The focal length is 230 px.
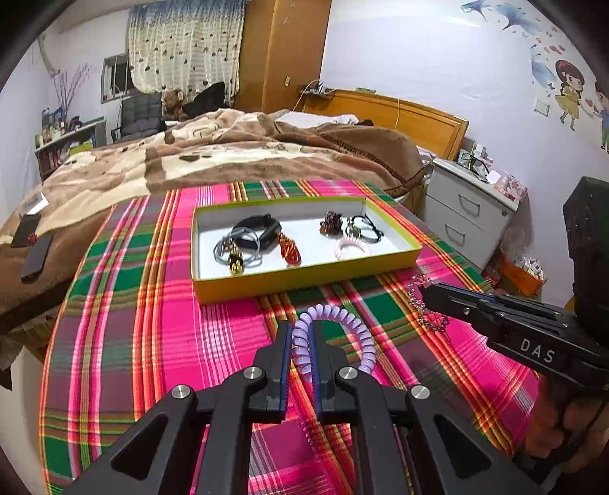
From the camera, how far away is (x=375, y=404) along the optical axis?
62mm

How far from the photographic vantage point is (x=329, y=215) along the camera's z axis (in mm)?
327

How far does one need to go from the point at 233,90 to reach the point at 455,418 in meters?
2.855

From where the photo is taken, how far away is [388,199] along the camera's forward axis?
0.493 meters

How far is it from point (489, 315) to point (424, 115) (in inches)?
57.48

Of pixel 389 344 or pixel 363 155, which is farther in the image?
pixel 363 155

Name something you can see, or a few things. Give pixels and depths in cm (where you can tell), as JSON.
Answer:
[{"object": "gold charm", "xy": [236, 259], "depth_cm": 25.1}, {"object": "black cord bracelet", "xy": [365, 227]}, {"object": "purple coil hair tie", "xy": [354, 324]}, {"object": "grey drawer chest", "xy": [468, 213], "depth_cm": 74.6}, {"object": "bright checked cloth", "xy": [160, 343], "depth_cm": 17.2}, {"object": "black band", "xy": [259, 230]}]

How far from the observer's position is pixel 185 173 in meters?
0.624

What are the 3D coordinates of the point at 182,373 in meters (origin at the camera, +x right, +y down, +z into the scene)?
(-0.096, 0.086, 0.156)

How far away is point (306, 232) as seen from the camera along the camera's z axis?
1.084 ft

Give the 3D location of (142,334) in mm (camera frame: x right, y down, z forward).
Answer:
(-147, 63, 173)

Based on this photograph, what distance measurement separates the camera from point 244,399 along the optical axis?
0.066m

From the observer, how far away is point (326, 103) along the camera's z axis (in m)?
1.635

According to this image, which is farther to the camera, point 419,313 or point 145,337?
point 419,313

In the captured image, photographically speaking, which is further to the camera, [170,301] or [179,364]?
[170,301]

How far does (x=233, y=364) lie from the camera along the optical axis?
6.78 inches

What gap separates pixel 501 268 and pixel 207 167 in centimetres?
133.7

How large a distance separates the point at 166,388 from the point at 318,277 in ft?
0.592
